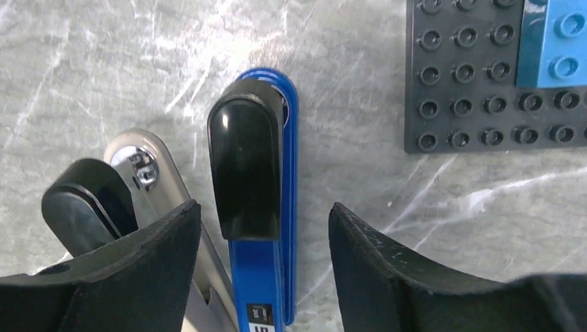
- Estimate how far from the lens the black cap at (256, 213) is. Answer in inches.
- 5.5 inches
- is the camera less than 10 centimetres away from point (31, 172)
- no
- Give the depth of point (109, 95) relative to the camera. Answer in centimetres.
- 18.5 centimetres
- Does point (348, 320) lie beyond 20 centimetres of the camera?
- no
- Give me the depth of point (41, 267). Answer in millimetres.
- 216 millimetres
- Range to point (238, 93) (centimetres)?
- 12.3 centimetres
